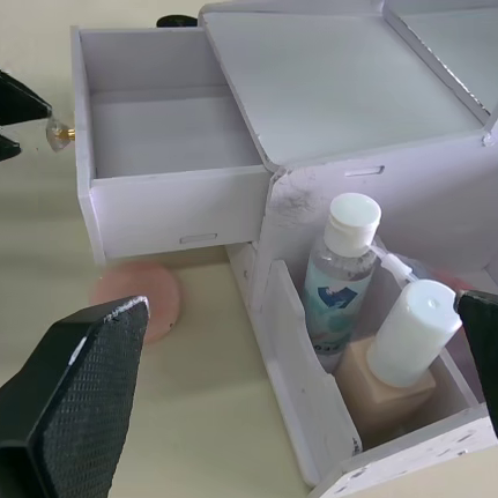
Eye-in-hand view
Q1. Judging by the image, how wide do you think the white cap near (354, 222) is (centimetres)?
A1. 2.0 cm

